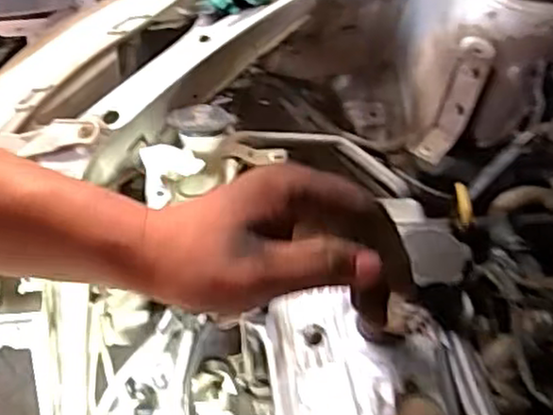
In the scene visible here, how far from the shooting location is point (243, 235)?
35.6 centimetres

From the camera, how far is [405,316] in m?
0.528

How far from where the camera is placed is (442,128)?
2.505 feet

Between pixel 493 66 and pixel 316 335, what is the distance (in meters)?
0.341

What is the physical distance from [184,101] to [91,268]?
1.081ft

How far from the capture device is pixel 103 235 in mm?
366

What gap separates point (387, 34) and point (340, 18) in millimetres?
60

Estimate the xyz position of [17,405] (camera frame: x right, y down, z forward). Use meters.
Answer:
(-0.566, 0.424, 1.500)

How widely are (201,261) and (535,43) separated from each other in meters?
0.483

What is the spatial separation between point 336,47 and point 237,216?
1.700ft

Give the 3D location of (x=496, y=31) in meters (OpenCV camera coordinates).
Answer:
(0.217, -0.178, 0.697)

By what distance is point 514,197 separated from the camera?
0.757 m

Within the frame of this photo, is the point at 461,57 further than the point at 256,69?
No

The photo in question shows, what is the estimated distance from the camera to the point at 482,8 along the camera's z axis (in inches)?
27.34

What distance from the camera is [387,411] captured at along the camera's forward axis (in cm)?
53.0

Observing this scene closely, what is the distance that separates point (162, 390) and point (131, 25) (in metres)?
0.377

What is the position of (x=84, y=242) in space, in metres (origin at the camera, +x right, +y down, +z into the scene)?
(-0.105, 0.018, 0.366)

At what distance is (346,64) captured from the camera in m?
0.846

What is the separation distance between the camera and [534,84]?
2.350 ft
